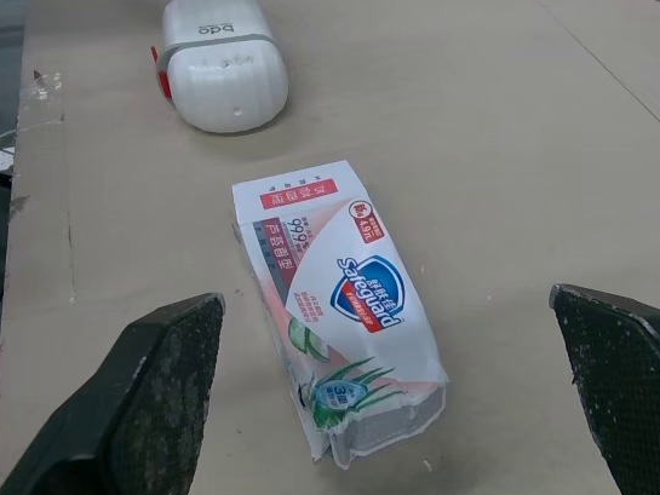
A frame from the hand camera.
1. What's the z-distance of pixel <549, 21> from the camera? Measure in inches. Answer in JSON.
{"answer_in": 15.0}
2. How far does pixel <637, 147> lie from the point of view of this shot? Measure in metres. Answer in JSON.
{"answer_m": 0.287}
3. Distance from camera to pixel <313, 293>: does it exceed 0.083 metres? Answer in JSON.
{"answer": true}
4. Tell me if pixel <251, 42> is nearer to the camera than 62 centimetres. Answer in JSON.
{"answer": true}
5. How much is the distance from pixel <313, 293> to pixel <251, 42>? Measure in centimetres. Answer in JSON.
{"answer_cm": 16.1}
